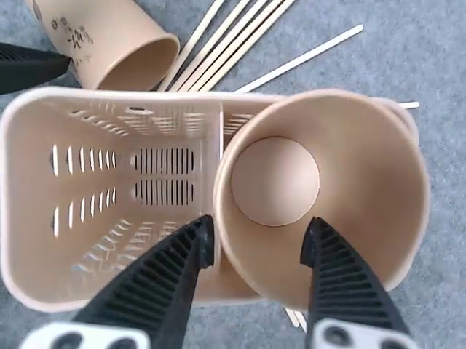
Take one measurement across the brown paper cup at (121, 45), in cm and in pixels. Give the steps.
Physical size ≈ 8.4 cm
Edge pixels: (54, 45), (178, 45)
Apparent size = 178 − 54 = 124 px
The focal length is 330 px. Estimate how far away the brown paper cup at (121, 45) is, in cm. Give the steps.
Distance = focal length × physical size ÷ apparent size = 330 × 8.4 ÷ 124 = 22.4 cm
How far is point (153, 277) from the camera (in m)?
0.097
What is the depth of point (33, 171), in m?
0.137
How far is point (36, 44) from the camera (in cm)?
26.2
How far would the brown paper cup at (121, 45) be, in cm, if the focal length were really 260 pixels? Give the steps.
Distance = focal length × physical size ÷ apparent size = 260 × 8.4 ÷ 124 = 17.6 cm
